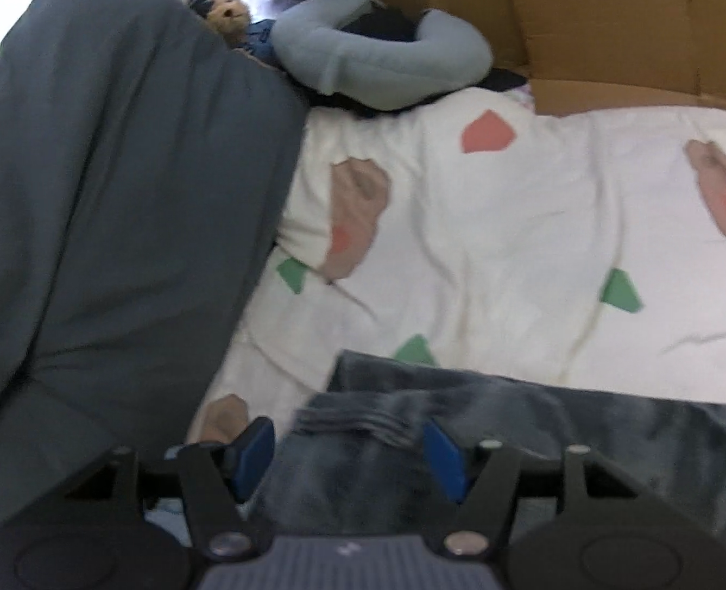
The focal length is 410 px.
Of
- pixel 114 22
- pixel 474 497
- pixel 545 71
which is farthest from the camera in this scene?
pixel 545 71

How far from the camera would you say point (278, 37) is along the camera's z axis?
431 mm

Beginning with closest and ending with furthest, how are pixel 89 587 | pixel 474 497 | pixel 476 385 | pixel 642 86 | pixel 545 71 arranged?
1. pixel 89 587
2. pixel 474 497
3. pixel 476 385
4. pixel 642 86
5. pixel 545 71

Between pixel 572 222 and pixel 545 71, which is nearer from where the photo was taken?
pixel 572 222

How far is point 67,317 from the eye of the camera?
29.2cm

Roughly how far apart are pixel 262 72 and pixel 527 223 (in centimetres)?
35.9

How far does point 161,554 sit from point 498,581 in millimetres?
53

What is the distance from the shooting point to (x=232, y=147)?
15.46 inches

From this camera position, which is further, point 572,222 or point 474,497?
point 572,222

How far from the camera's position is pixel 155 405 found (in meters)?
0.36

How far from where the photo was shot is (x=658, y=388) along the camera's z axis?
0.756 feet

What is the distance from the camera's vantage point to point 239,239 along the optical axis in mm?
403

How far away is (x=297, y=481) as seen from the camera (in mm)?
171

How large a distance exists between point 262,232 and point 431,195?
0.19 metres

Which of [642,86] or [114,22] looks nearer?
[114,22]

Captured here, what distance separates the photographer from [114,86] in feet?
0.96

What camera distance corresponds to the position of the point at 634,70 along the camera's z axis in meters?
0.38

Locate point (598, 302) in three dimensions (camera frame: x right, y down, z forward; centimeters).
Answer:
(19.5, 0.4, 29.0)

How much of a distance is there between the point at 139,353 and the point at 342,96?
1.239 feet

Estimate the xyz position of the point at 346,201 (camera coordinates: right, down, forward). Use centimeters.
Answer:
(-1.8, -10.2, 42.7)

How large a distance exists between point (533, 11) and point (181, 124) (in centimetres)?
49.4

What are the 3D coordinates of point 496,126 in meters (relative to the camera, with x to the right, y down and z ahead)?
(0.149, -0.189, 0.403)

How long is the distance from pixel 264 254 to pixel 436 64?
30.0 centimetres
